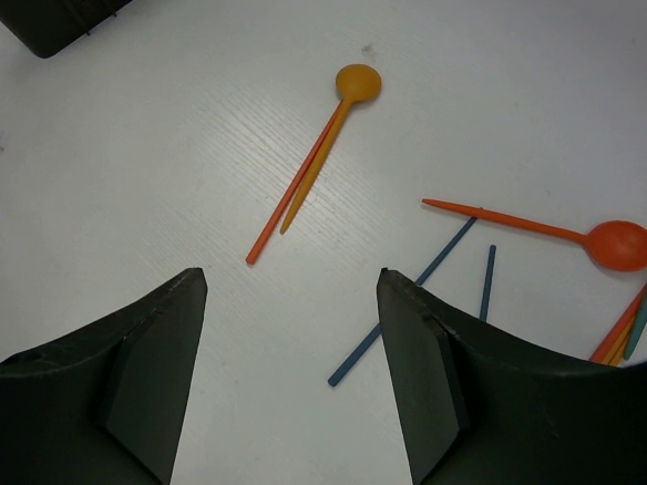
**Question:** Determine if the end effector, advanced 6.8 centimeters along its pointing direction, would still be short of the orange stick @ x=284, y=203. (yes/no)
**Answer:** yes

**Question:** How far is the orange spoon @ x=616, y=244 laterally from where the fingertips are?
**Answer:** 24.9 centimeters to the right

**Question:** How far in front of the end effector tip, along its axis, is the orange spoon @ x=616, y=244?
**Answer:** 12.0 centimeters

